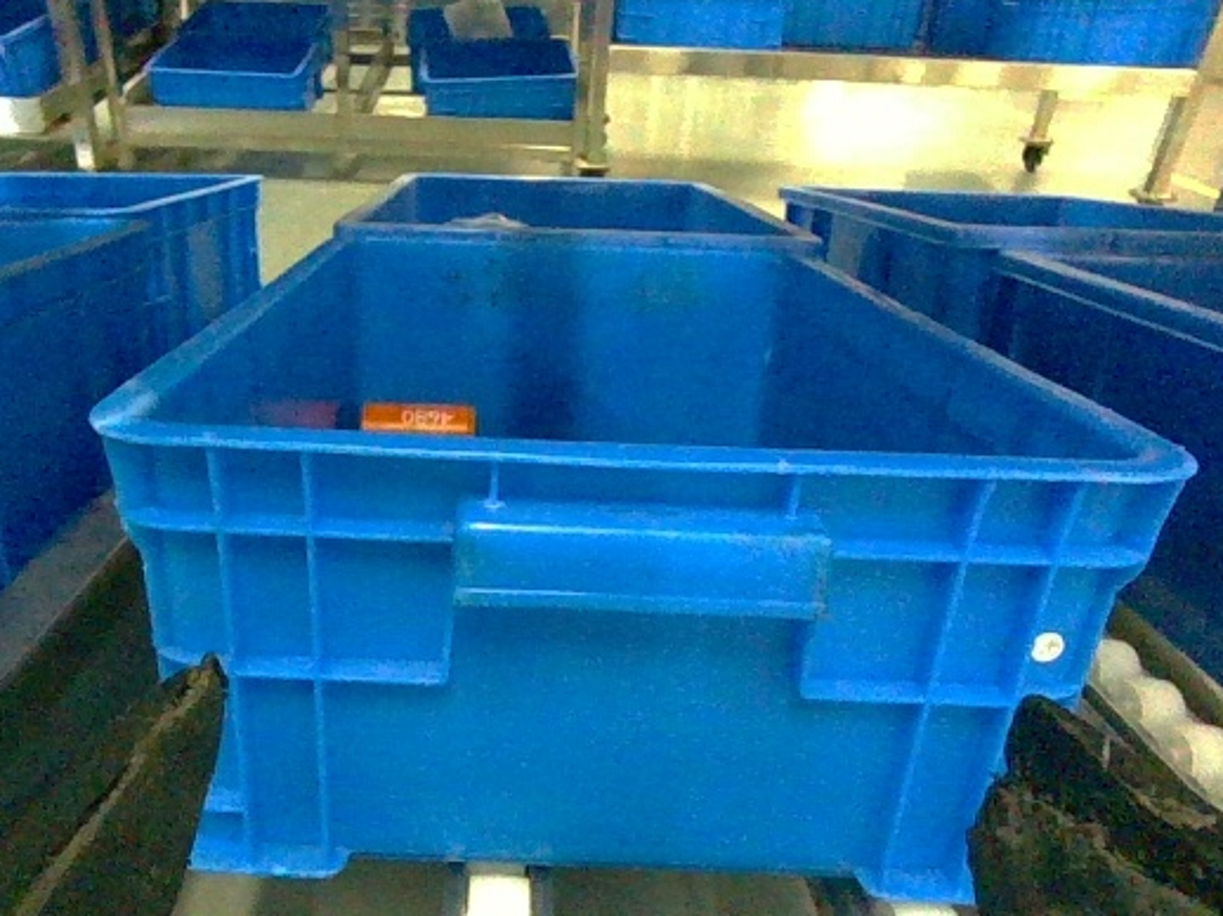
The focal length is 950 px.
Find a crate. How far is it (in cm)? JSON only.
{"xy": [761, 534], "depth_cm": 25.4}
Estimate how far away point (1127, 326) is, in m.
0.518
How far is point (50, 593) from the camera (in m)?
0.456
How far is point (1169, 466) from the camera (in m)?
0.258
